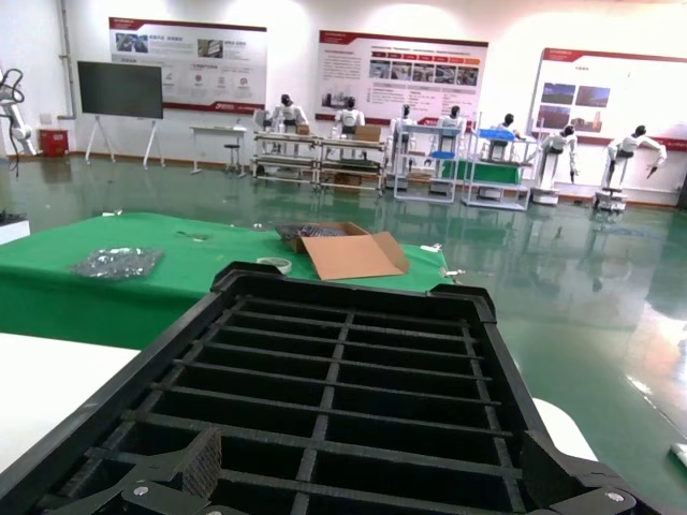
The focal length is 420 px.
The open carton at 350,255 is at a depth of 1.0 metres.
The estimated depth of the black container at 354,376 from the camera is 0.4 metres.
Seen from the camera, the spot at 536,311 lies at a depth of 2.8 metres.
From the viewpoint of this photo, the spot at 46,166 is 5.7 metres away.
The estimated distance from the open carton at 350,255 to the spot at 457,494 is 0.8 metres.
The camera is separated from the spot at 288,210 by 4.7 metres.
